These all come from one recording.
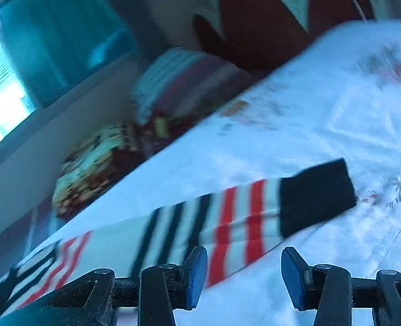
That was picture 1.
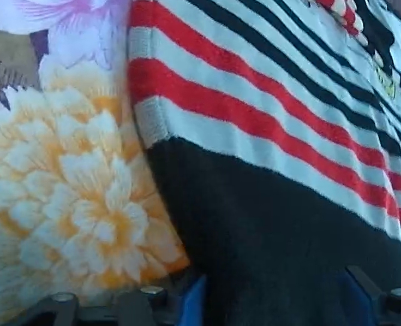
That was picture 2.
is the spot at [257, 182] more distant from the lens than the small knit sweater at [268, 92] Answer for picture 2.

No.

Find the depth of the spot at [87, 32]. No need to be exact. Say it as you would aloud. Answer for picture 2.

Sixteen centimetres.

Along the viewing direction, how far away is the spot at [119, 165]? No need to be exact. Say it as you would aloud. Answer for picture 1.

One hundred twenty-eight centimetres.

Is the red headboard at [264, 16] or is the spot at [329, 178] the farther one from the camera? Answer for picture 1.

The red headboard at [264, 16].

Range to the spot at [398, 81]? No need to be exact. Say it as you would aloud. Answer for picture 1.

Thirty-four centimetres.

